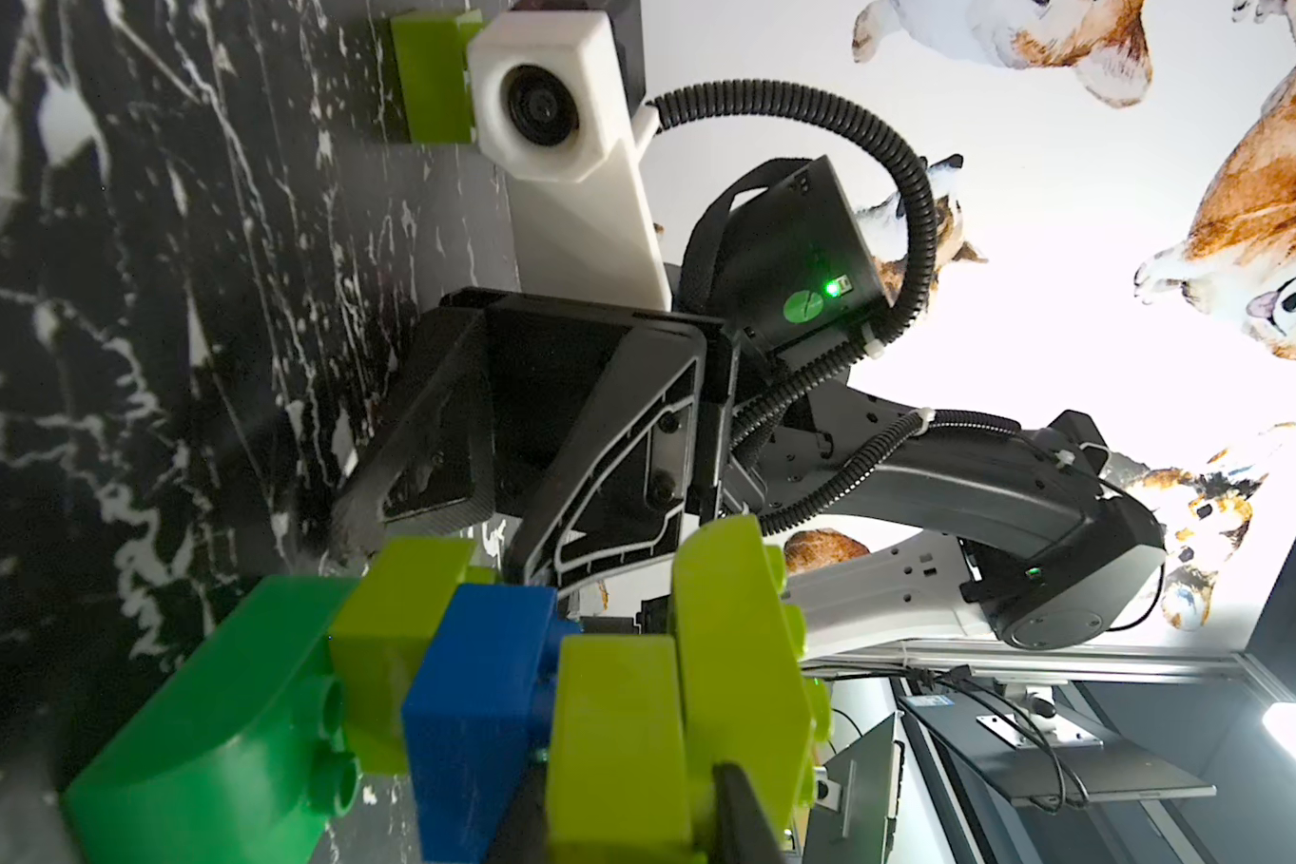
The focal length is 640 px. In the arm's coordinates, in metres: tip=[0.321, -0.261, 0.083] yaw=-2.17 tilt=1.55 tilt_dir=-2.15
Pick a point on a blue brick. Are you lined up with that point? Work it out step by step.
Blue brick: pixel (468, 714)
Where the gripper would land, going straight down: (272, 786)
Error right in the image ≈ 0.009 m
Error up in the image ≈ 0.005 m
Image right, in the arm's axes = (cos(yaw), sin(yaw)) = (cos(-2.17), sin(-2.17)) = (-0.564, -0.826)
Image up, in the arm's axes = (-sin(yaw), cos(yaw)) = (0.826, -0.564)
Move = error right × image right + error up × image up = 0.009 × (-0.564, -0.826) + 0.005 × (0.826, -0.564) = (-0.001, -0.010) m
Goal = tip + move = (0.321, -0.261) + (-0.001, -0.010) = (0.320, -0.271) m
Length of the move = √((-0.001)² + (-0.010)²) = 0.010 m
Lined up (within 0.02 m)? 0.010 < 0.02, so yes
